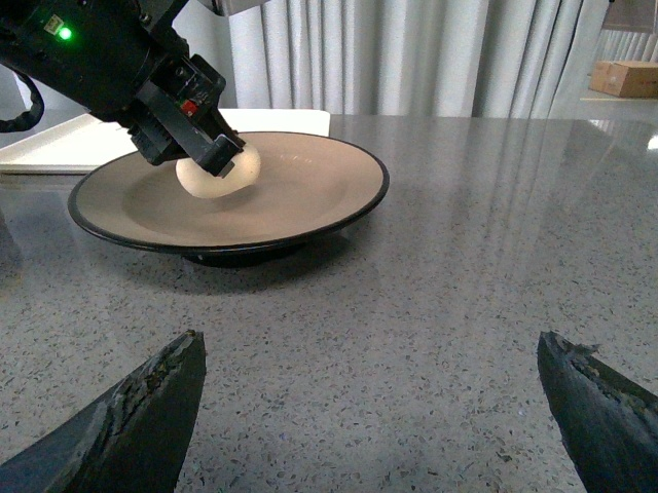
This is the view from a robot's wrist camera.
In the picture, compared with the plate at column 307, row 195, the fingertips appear lower.
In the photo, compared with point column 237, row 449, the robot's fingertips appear higher.
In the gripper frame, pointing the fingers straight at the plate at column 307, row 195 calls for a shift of 0.027 m left and 0.061 m down.
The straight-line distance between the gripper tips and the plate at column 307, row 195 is 0.251 m.
